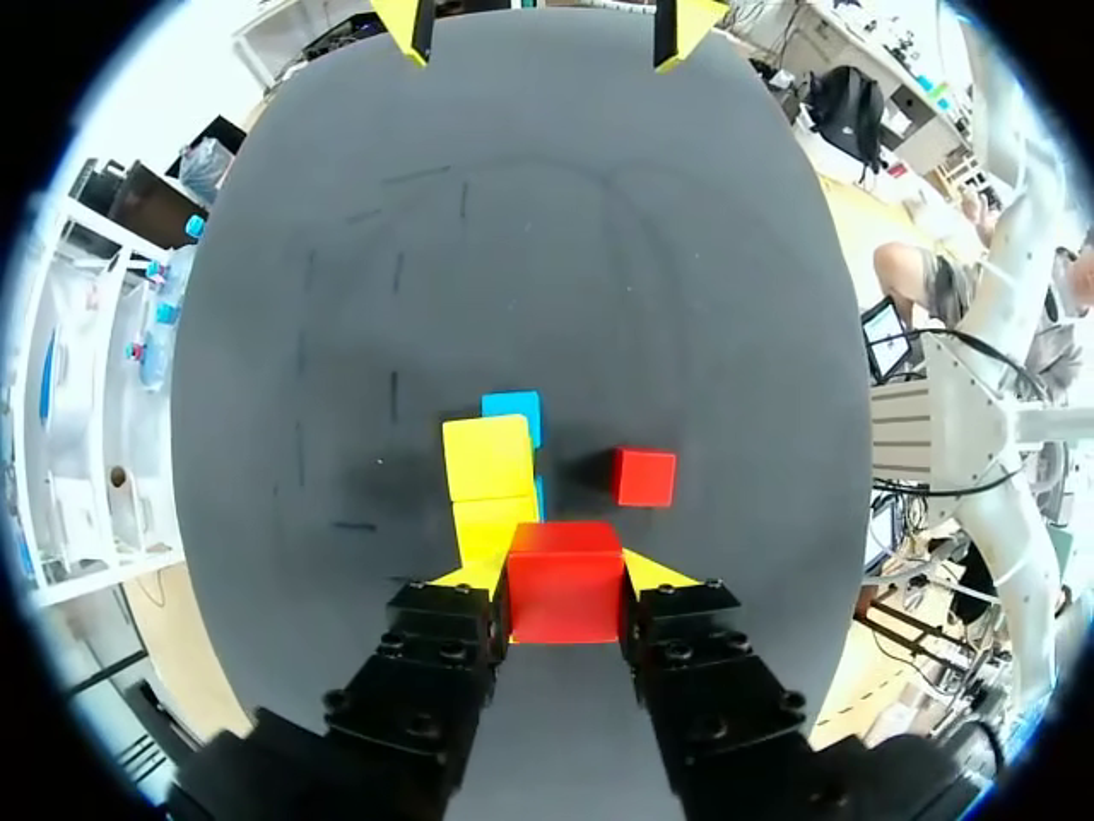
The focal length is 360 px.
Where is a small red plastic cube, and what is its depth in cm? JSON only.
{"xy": [643, 474], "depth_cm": 19.1}
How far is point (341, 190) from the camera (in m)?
0.221
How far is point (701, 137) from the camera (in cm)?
23.9
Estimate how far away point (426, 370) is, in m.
0.217
